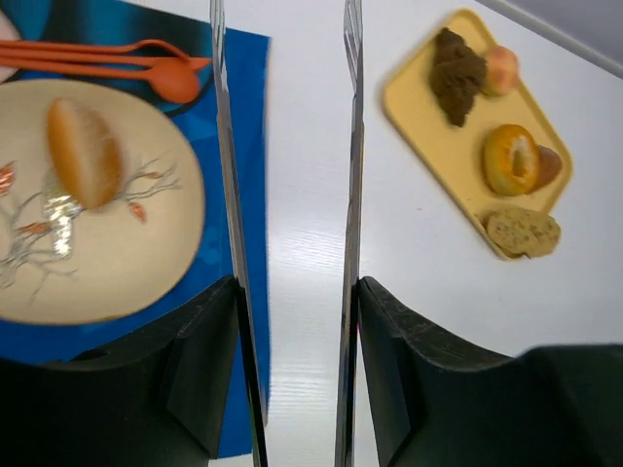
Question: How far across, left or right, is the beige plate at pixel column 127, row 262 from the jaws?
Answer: left: 6.2 in

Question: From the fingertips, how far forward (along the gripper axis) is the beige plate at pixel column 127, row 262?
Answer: 4.4 in

